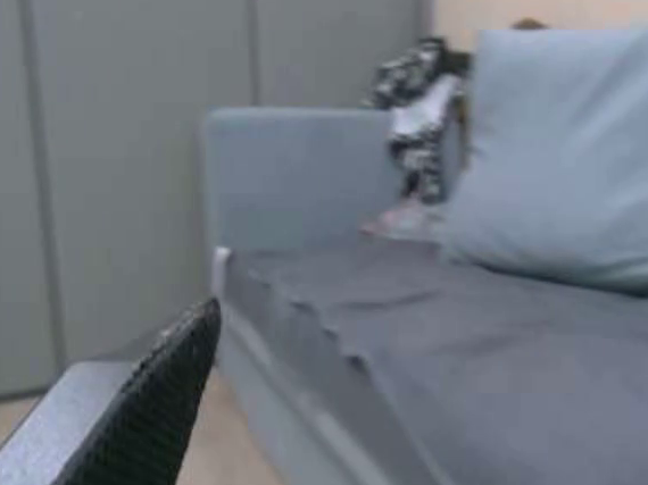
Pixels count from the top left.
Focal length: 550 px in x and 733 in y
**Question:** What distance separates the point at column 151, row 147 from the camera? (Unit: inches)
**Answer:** About 65.2in

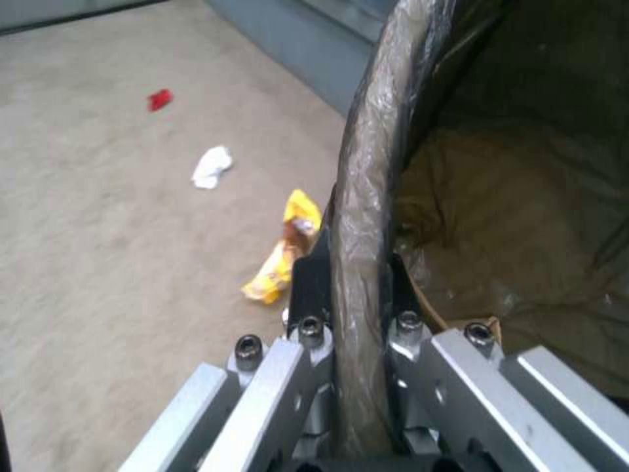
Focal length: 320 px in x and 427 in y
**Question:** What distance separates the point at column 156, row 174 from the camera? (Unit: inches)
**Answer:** About 27.2in

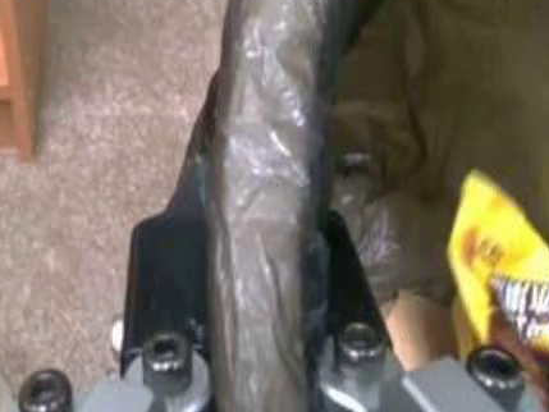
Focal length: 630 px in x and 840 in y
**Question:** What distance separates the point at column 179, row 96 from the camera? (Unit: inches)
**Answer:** About 23.6in

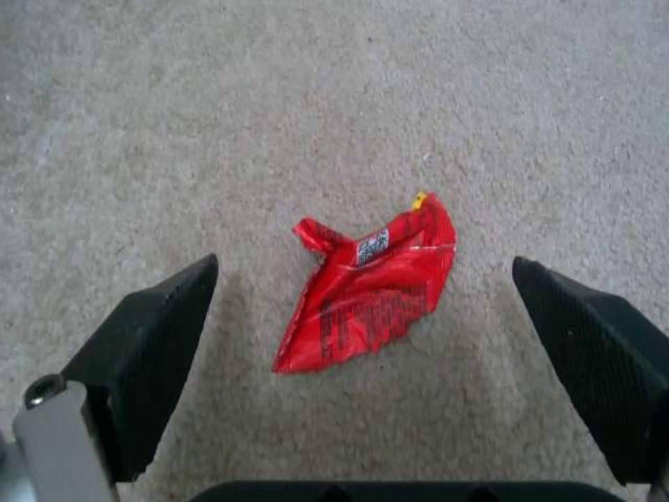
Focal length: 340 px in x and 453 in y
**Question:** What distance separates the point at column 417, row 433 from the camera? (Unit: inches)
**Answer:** About 4.9in

